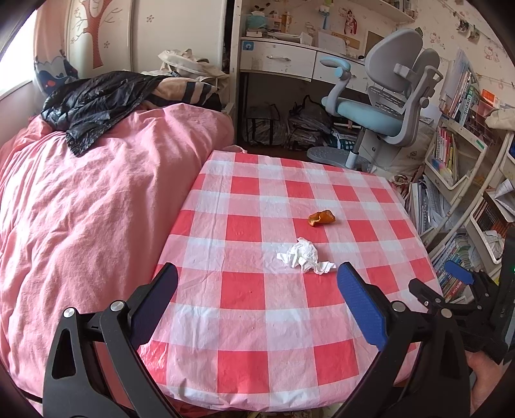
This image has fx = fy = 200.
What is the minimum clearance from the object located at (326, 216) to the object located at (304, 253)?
Approx. 4.8 cm.
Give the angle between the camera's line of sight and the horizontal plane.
Approx. 44°.
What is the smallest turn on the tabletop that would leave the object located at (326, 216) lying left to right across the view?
Approx. 10°.
